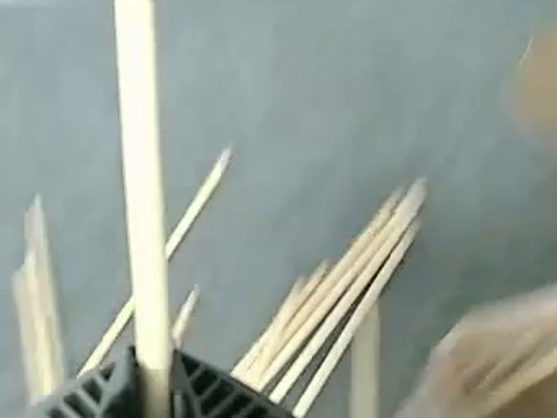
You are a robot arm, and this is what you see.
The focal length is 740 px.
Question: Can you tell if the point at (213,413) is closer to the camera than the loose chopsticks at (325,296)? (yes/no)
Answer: yes

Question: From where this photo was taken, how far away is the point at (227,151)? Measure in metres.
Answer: That's 0.447 m.

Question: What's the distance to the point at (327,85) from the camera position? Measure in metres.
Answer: About 0.462 m from the camera.

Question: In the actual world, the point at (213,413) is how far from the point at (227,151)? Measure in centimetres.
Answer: Roughly 34.5 cm in a straight line.

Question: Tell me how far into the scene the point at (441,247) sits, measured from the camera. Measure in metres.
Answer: It's 0.427 m away.

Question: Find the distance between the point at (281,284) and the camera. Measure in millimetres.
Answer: Somewhere near 418 mm.

